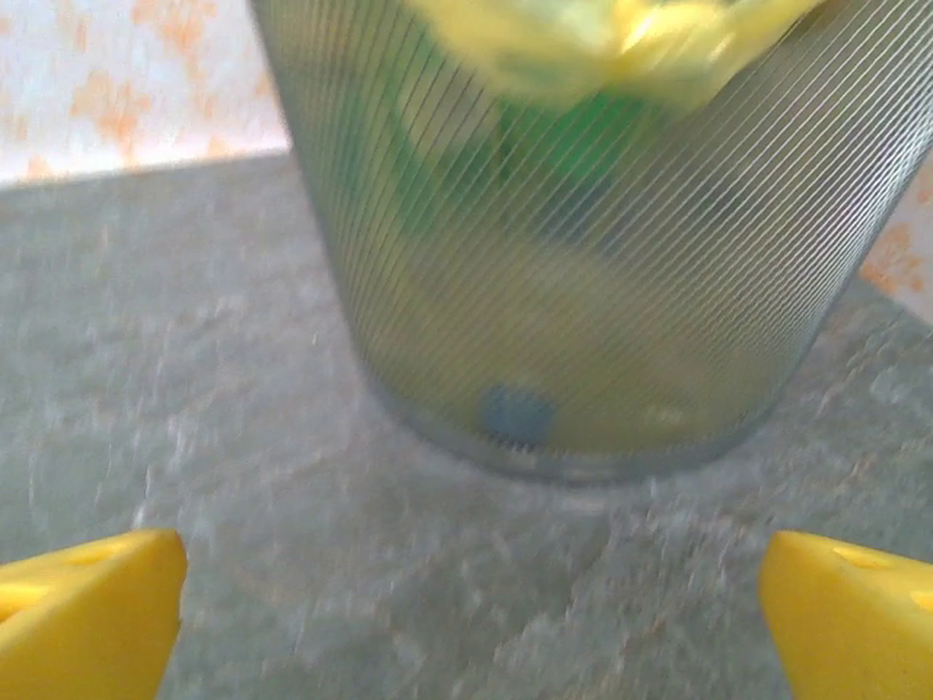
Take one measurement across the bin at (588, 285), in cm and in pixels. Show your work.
Real span ≈ 17.3 cm
Opposite edges: (325, 240), (872, 240)
Span in pixels = 872 - 325 = 547 px
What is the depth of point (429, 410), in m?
0.216
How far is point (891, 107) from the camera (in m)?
0.125
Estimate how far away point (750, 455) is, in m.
0.221
